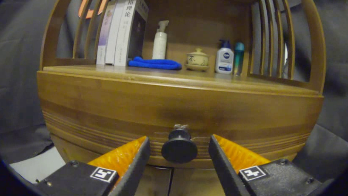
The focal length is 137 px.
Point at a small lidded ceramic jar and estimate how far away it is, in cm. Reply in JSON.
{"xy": [197, 58], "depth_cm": 42.1}
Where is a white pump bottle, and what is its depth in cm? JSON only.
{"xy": [160, 41], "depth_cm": 44.1}
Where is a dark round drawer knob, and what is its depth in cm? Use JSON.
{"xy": [179, 148], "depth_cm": 11.7}
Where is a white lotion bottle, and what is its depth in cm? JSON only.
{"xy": [223, 58], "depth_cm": 46.1}
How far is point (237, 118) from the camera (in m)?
0.15
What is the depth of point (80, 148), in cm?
16.0
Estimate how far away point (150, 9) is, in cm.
46.2
